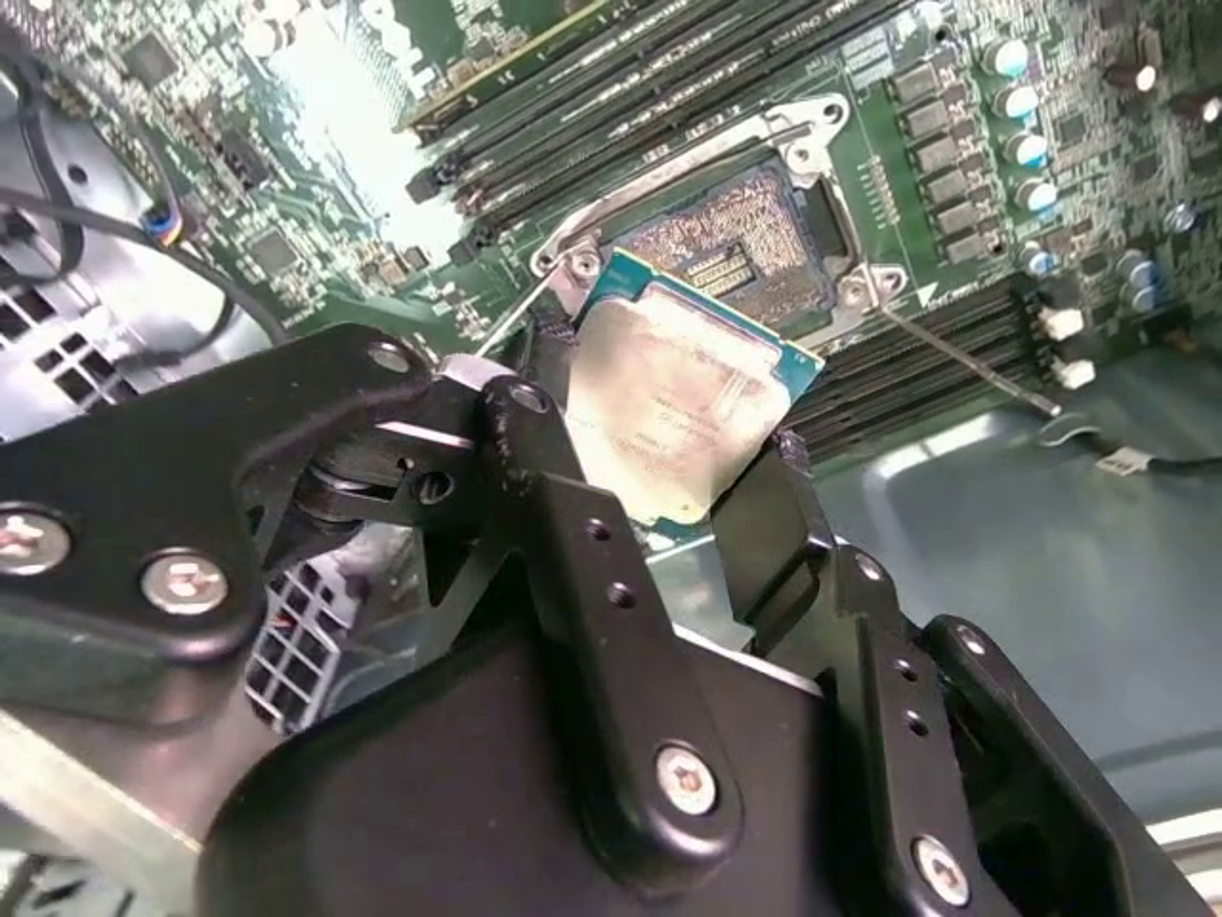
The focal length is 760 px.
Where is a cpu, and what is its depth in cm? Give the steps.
Pixel: (674, 411)
Opposite edges: (574, 351), (755, 454)
Size in the image = sqrt((755 - 574)^2 + (454 - 351)^2) = 208 px
Real size ≈ 4.1 cm
Distance = focal length * real size / size in the image = 760 * 4.1 / 208 = 15.0 cm
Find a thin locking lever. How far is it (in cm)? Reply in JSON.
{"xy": [965, 365], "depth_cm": 25.3}
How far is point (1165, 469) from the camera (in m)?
0.216
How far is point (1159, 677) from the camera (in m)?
0.178
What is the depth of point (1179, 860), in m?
0.148
